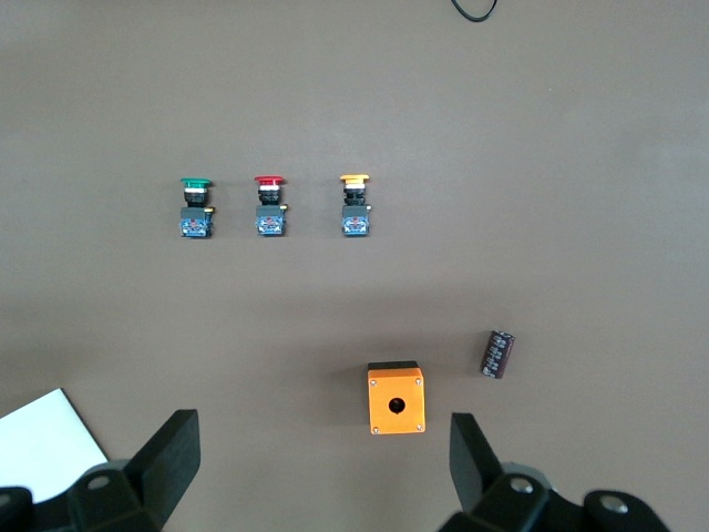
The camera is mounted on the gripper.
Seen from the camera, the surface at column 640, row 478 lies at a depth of 25.1 inches.
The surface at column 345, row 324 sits 24.2 inches from the camera.
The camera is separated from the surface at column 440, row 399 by 24.7 inches.
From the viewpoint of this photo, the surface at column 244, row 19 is 22.3 inches away.
